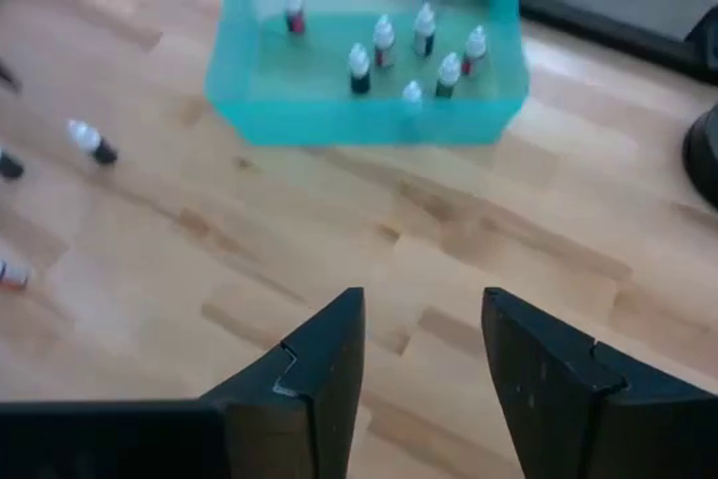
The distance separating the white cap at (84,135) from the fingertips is 370 millimeters.
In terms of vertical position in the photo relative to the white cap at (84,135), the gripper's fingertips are further down.
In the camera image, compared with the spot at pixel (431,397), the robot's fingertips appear higher.
